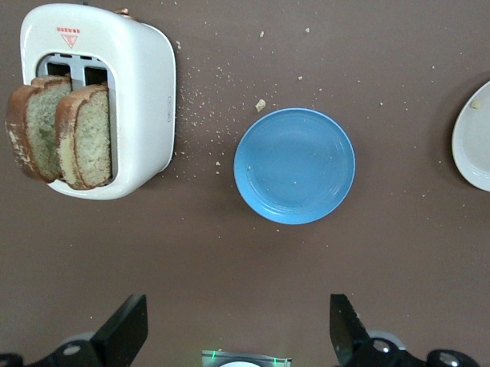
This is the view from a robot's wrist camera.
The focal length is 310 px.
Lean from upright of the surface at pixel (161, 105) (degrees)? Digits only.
1
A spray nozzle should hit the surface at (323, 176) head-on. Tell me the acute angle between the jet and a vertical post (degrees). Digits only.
7
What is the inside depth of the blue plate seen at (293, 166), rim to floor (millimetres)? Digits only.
18
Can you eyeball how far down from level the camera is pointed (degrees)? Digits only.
71
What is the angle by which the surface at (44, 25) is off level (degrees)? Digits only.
6
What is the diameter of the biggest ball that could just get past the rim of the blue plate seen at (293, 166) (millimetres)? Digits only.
184
